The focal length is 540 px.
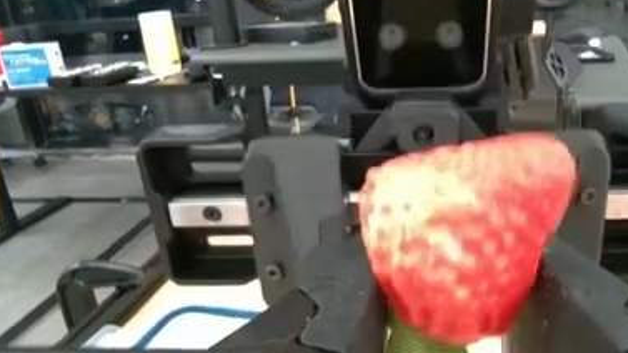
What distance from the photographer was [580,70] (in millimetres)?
901

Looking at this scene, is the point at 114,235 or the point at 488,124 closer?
the point at 488,124

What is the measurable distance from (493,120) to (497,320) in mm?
106

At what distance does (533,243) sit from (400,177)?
0.023 meters

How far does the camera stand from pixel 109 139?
12.570 ft

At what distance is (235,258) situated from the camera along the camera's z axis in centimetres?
19.5

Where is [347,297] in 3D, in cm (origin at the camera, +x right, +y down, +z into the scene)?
(0.5, 1.6, 7.2)

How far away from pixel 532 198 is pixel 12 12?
4.273m

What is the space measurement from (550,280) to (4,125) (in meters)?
4.319

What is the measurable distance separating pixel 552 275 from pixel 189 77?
6.380ft

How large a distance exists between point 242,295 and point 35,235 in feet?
8.750

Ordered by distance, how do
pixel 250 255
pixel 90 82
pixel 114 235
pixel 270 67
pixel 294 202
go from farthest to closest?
1. pixel 114 235
2. pixel 90 82
3. pixel 270 67
4. pixel 250 255
5. pixel 294 202

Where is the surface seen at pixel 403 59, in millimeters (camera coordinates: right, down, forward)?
(29, -37, 167)

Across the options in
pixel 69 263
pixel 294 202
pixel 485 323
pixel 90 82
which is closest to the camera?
pixel 485 323

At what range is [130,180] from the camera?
3343 millimetres

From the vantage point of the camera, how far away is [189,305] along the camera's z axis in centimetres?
49.8

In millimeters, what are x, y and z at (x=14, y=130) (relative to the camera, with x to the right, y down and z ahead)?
(-1947, -310, 3875)

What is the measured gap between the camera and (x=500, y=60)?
0.166m

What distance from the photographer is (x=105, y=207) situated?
3075 mm

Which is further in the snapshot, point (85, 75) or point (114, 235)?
point (114, 235)

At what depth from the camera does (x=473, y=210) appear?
74mm

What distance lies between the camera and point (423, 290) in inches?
2.91

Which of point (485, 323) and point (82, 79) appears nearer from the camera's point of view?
point (485, 323)
